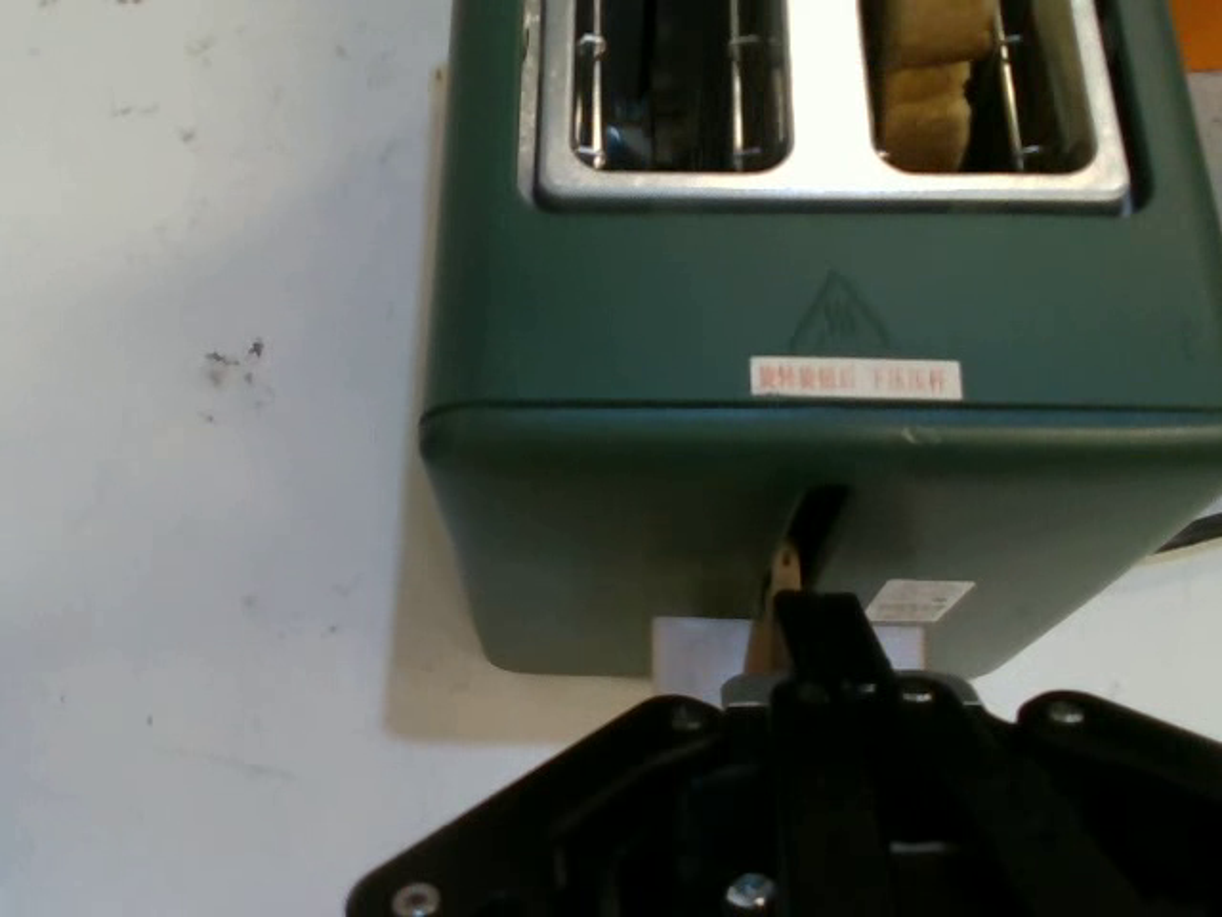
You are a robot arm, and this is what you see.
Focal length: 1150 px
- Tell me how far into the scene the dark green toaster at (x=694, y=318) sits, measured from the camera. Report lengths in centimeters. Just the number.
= 17.0
